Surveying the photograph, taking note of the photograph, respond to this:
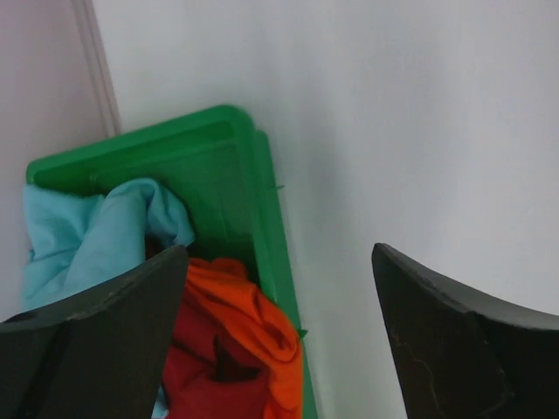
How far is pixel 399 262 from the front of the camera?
118 millimetres

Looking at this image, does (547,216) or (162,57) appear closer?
(547,216)

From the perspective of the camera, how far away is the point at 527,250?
219mm

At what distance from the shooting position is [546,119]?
0.674 ft

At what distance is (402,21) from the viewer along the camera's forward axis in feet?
0.738

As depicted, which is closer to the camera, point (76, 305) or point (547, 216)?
point (76, 305)

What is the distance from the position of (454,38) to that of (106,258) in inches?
11.67

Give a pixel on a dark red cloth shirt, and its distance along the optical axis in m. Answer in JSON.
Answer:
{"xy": [196, 371], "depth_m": 0.244}

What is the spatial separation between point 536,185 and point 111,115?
0.385m

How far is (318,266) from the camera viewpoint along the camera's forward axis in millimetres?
283

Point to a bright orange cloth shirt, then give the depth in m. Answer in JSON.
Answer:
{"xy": [258, 319], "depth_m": 0.231}

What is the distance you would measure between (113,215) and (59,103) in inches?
6.70

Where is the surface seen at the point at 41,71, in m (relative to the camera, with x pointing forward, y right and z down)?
(0.330, -0.252, -0.148)

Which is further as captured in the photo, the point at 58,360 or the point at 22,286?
the point at 22,286

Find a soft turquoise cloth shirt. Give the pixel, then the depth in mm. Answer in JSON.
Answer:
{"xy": [97, 236], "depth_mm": 265}

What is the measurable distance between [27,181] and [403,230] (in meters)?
0.334

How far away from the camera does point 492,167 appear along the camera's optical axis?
0.727 feet

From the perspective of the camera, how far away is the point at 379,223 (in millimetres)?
256

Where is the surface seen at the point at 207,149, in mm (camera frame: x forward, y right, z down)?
(292, -70, -57)

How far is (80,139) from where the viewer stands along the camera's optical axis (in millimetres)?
357

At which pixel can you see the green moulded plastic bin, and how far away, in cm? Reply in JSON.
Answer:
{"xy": [175, 131], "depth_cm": 26.3}
